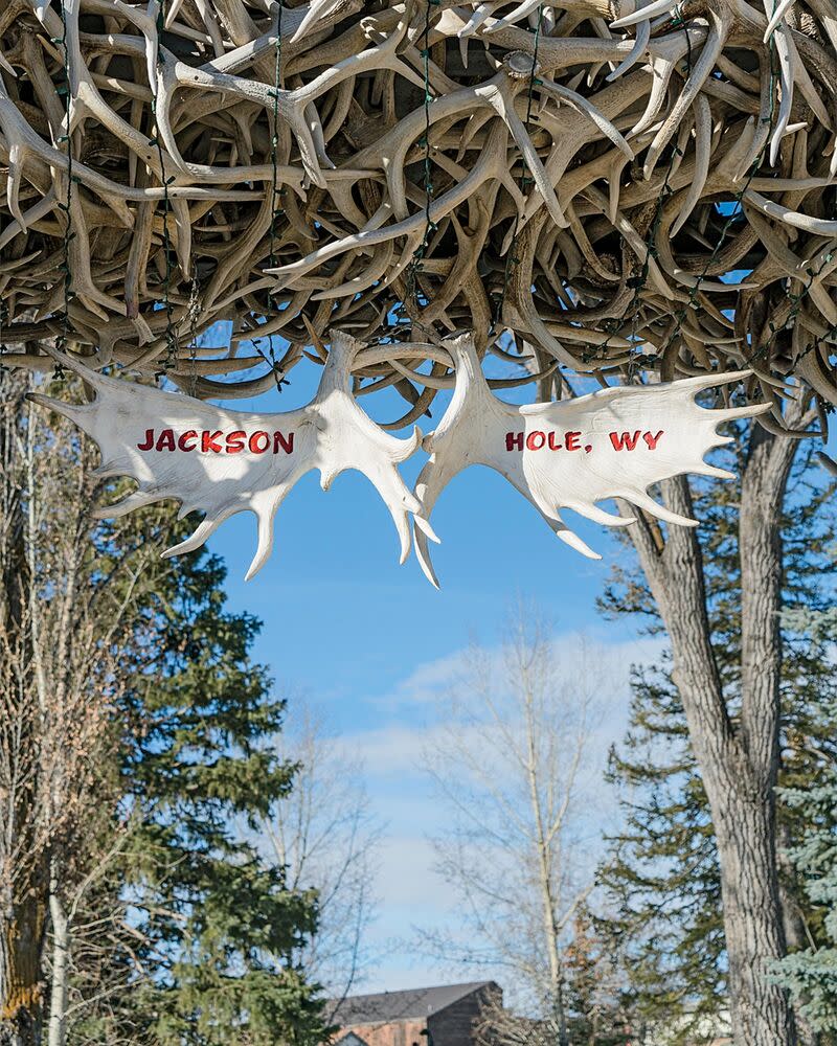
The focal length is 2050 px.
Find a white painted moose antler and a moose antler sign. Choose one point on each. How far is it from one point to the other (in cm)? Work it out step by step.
White painted moose antler: at (238, 451), depth ≈ 446.4 cm
Moose antler sign: at (349, 436), depth ≈ 445.6 cm
Gap across the image ≈ 24.6 cm
Depth gap = 446.4 - 445.6 = 0.8 cm
Total distance = √(gap across the image² + depth gap²) = √(24.6² + 0.8²) = 24.6 cm
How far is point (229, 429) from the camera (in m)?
4.47
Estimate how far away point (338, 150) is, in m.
4.43
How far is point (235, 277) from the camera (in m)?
4.68
